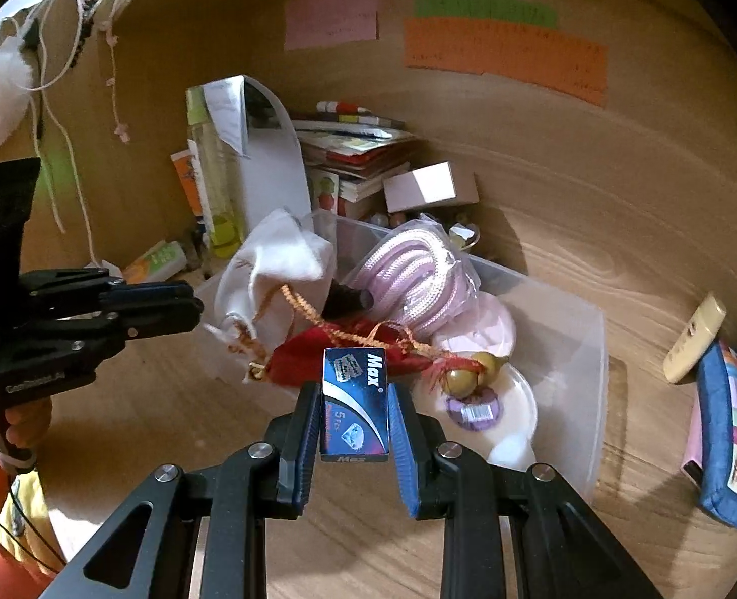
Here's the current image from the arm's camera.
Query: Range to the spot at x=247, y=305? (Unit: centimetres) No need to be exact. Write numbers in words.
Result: Seventeen centimetres
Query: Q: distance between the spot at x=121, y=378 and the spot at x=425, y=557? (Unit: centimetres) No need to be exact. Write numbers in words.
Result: Twenty-nine centimetres
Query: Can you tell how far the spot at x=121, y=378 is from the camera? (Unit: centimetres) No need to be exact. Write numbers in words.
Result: Twenty-two centimetres
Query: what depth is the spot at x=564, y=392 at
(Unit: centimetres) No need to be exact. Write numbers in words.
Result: Twenty centimetres
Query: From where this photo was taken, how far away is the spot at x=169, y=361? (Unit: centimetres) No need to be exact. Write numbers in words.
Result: Twenty-four centimetres
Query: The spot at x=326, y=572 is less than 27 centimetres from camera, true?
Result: Yes
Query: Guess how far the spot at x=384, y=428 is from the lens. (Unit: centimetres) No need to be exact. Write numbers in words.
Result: Eleven centimetres
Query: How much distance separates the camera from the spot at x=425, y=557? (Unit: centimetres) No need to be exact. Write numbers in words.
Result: Thirteen centimetres
